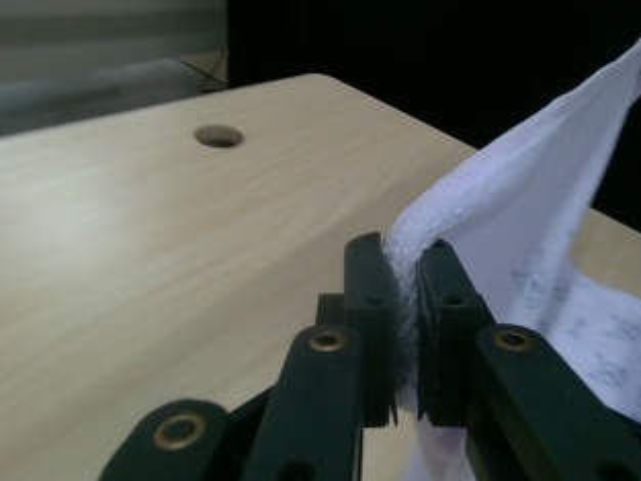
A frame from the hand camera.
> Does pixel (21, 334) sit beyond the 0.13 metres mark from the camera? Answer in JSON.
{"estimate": true}
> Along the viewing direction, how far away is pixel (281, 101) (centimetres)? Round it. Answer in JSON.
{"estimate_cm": 55}
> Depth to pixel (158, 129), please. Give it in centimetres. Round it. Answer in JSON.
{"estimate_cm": 45}
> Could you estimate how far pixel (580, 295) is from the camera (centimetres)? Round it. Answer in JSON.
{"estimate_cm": 34}
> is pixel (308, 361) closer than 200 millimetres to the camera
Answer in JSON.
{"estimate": true}
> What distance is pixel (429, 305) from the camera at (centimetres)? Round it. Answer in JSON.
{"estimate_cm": 8}
